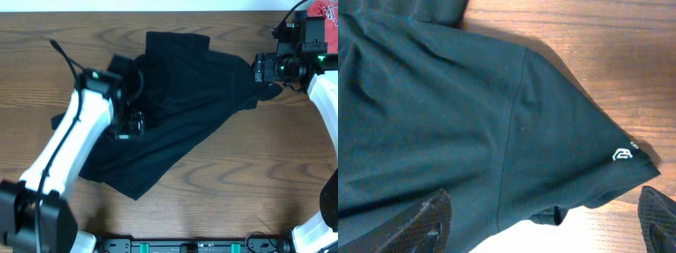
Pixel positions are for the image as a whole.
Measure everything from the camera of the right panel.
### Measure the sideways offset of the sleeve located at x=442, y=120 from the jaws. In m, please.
0.114 m left.

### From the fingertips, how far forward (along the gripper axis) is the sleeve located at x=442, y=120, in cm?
17.1 cm.

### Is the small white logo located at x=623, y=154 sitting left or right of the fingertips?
Right.

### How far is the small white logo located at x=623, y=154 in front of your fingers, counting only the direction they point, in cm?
12.8 cm.

